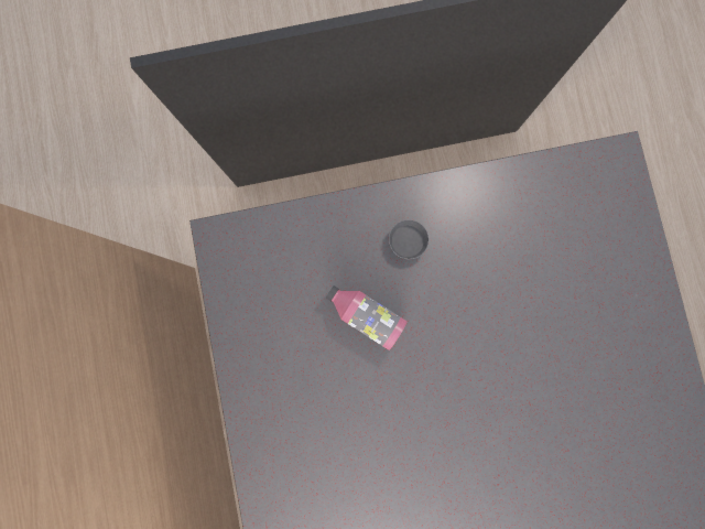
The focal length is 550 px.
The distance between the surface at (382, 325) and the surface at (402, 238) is 190mm.
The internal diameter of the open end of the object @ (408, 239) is 77mm.
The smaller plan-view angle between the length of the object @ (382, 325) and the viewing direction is 53 deg.
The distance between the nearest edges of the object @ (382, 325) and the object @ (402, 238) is 99mm.
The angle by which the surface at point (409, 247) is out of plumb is 90 deg.
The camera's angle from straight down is 6 deg.
